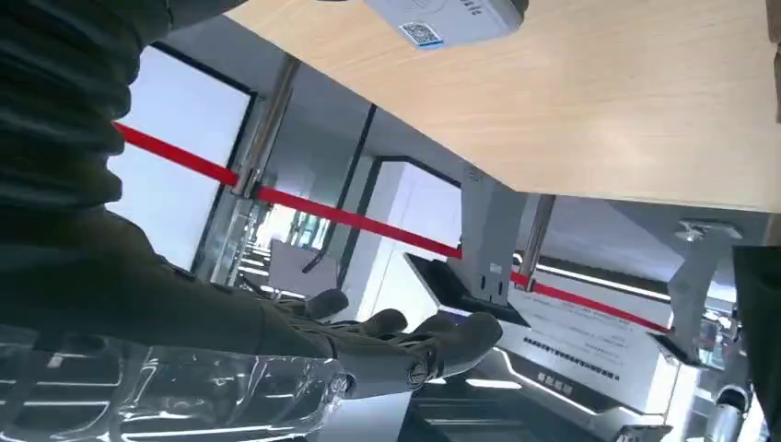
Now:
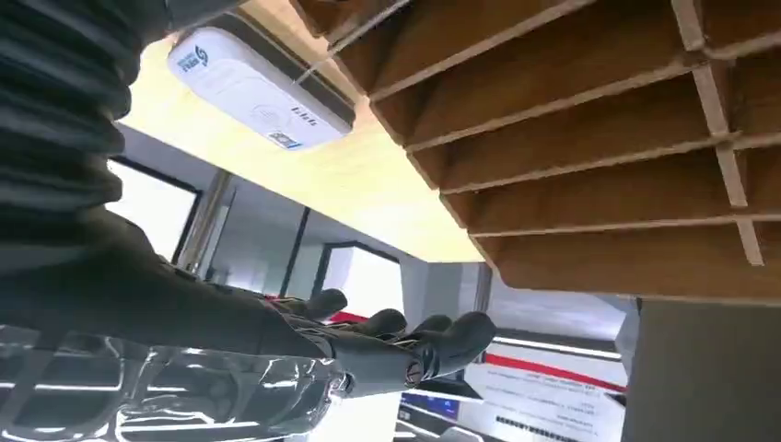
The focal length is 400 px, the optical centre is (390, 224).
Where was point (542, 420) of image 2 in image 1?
[569, 346]
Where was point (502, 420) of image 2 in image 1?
[529, 341]
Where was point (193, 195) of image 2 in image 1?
[248, 97]
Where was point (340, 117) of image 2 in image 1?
[513, 4]
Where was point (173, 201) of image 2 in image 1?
[230, 102]
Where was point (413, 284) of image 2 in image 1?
[475, 208]
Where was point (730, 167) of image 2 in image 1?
out of view
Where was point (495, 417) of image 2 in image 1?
[523, 338]
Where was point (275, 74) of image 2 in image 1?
out of view
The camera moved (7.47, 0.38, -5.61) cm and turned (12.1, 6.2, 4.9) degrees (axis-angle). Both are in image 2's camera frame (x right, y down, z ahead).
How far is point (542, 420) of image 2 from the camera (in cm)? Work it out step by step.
Same point in image 1: (569, 346)
Lens distortion: small
Corrected for the turn = (569, 346) rotated by (-12.1, -6.2, -4.9) degrees = (546, 423)
Parallax in x = 546 - 542 = 4 px, too small to triangulate
Depth by eye ≈ 679.2 cm
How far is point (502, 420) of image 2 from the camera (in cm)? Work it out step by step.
Same point in image 1: (529, 341)
Lens distortion: small
Corrected for the turn = (529, 341) rotated by (-12.1, -6.2, -4.9) degrees = (505, 423)
Parallax in x = 505 - 502 = 3 px, too small to triangulate
Depth by eye ≈ 709.8 cm
